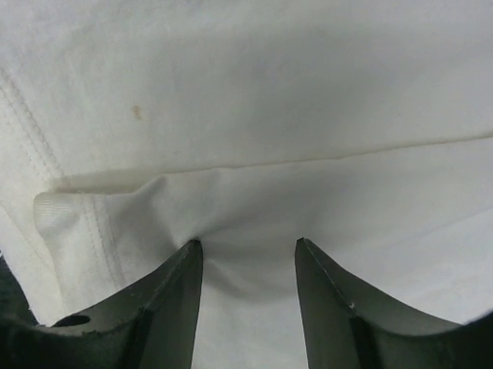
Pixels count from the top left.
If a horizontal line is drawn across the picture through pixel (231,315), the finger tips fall above it.
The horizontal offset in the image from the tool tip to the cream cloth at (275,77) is 1.0 centimetres right.
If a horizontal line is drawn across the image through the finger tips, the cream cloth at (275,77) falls above it.
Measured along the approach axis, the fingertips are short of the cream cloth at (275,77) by 2.6 centimetres.
